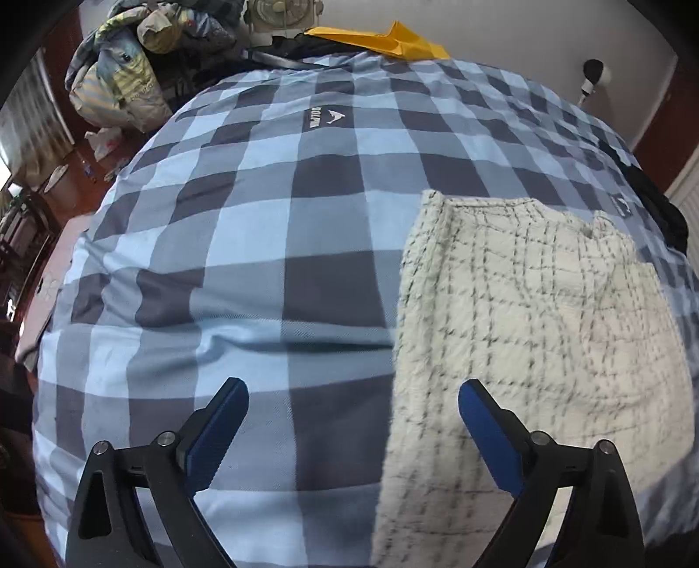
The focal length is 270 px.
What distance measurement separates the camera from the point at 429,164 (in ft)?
1.001

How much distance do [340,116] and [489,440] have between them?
42.9cm

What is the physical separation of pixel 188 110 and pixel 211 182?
338 millimetres

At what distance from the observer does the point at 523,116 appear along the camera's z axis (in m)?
0.442

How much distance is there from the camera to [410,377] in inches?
6.46

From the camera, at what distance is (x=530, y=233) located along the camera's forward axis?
23.8 centimetres

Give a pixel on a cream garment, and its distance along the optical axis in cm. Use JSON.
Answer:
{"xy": [538, 315], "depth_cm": 18.9}

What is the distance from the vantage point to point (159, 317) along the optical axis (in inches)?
7.56

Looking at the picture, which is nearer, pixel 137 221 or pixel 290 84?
pixel 137 221

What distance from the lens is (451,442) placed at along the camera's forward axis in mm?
139

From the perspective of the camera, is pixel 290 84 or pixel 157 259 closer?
pixel 157 259

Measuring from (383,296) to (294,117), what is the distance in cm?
32.8

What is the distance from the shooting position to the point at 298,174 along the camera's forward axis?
28.8 centimetres

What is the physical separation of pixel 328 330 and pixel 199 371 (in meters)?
0.108

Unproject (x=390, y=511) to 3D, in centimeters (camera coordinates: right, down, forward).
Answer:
(2.4, 13.7, 11.9)

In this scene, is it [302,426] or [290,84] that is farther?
[290,84]

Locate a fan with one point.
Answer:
[280, 10]

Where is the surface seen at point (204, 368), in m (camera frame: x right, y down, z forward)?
(-0.113, 0.064, 0.180)

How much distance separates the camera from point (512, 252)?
0.229m
